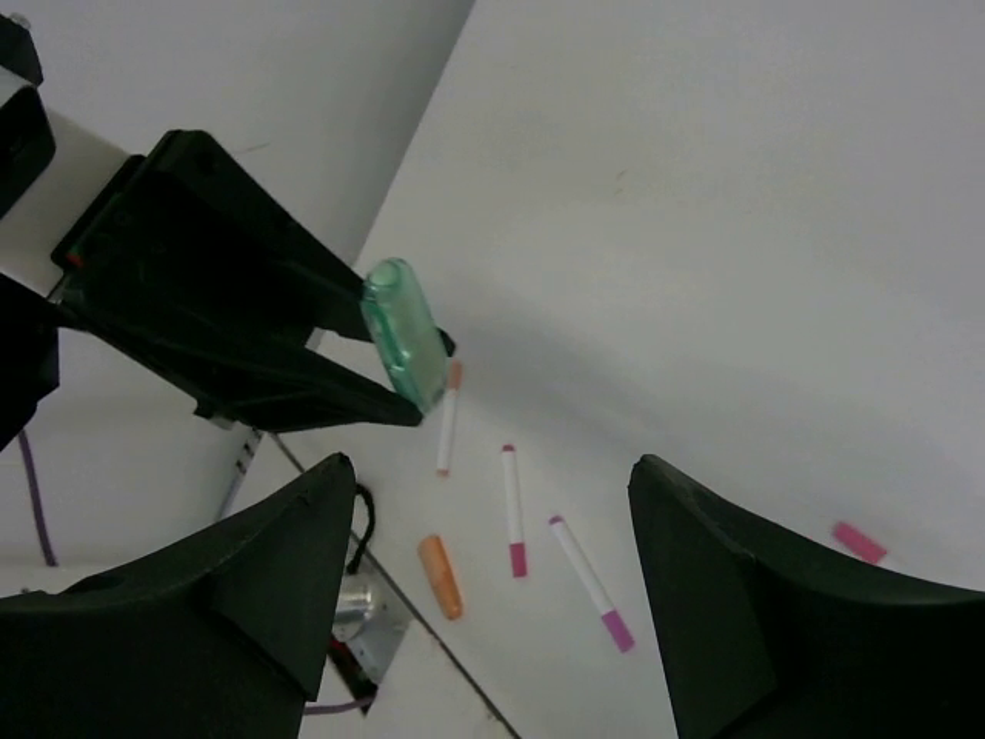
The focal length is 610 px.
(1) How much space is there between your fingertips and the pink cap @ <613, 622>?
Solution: roughly 15.2 inches
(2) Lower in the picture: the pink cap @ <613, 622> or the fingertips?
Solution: the pink cap @ <613, 622>
